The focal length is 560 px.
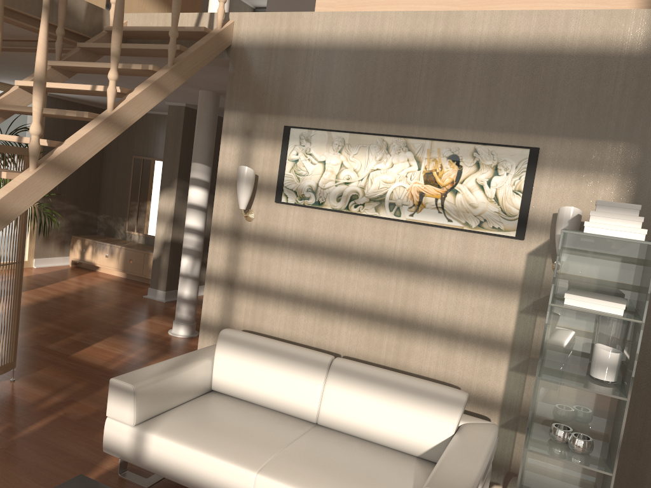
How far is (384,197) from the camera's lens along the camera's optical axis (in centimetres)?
330

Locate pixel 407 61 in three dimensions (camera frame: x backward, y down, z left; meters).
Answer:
(-3.23, -1.04, -0.47)

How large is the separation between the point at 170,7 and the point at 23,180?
13.7 ft

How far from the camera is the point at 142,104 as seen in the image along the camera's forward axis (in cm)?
309

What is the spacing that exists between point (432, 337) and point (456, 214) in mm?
714

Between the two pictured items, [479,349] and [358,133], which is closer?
[479,349]

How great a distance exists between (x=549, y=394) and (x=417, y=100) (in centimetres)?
171

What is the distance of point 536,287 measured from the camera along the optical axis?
117 inches

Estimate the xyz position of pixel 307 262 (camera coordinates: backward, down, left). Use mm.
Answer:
(-3547, 114, 114)

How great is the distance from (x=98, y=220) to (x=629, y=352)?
8.01 metres

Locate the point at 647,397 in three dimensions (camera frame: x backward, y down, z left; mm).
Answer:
(-2788, 759, -1592)

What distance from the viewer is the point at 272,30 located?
141 inches

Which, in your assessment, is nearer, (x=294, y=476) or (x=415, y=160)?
(x=294, y=476)

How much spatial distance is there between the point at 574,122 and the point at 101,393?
11.5ft

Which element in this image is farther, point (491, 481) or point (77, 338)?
point (77, 338)

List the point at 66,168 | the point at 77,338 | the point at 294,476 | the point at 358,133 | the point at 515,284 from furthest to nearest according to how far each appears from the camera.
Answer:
the point at 77,338
the point at 358,133
the point at 515,284
the point at 66,168
the point at 294,476

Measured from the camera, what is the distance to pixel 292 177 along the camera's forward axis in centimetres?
355

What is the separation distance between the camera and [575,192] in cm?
289

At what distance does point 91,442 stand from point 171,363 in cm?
74

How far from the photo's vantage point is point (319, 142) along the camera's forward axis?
3.47 meters

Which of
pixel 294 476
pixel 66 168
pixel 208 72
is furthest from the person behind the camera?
pixel 208 72

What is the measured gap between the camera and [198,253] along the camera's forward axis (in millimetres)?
5536

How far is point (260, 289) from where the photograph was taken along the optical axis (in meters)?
3.70
